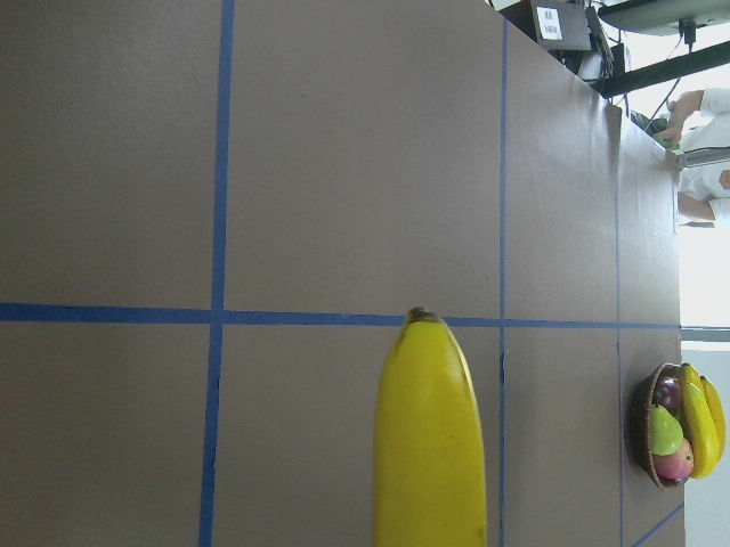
Q: To help a person at the camera spot the banana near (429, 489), should I tell them it's left or right of the green pear?
A: left
Q: From the viewpoint of someone looking back toward the camera, is the banana left of the green pear?
A: no
Q: If a cord tied at the lens exactly reached the green pear, would it be too short for the banana?
A: no
Q: If you had to point to where the wicker basket near (640, 403) is, would you point left or right of centre?
A: right
